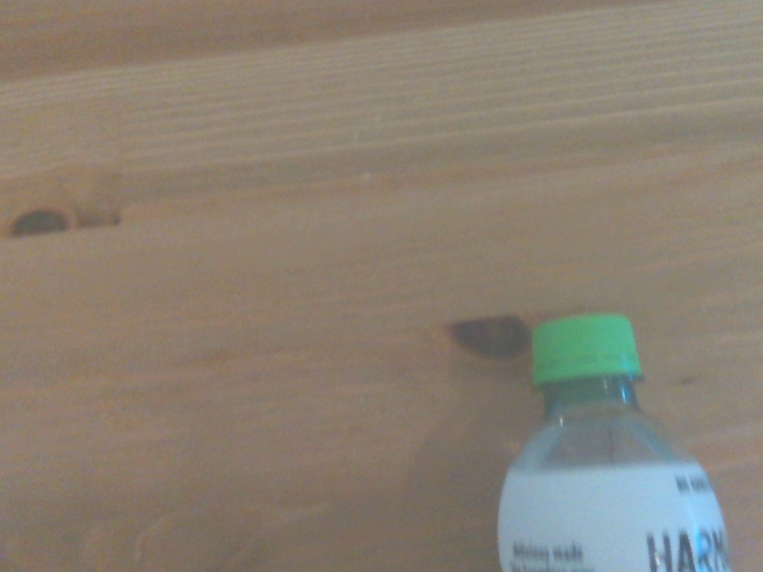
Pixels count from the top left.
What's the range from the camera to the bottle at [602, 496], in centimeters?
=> 19.5cm.
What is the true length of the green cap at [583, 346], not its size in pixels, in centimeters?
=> 2.8cm.
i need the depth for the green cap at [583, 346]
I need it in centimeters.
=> 22.8cm.
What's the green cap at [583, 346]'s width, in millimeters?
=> 17mm.
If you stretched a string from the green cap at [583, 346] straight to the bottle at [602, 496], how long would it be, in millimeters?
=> 46mm.
